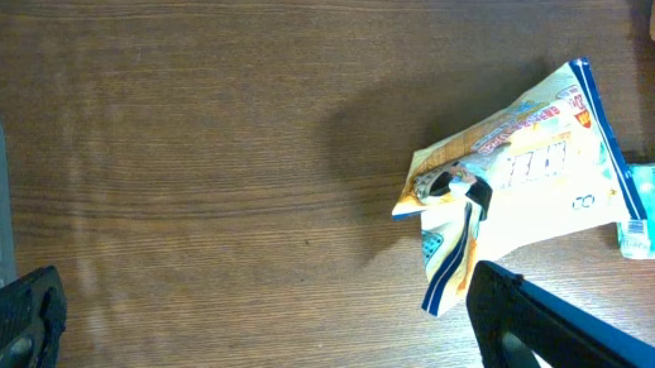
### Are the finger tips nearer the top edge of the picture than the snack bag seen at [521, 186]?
no

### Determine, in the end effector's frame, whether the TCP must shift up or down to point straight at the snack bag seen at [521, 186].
down

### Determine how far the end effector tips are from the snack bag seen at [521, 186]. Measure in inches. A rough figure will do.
11 inches

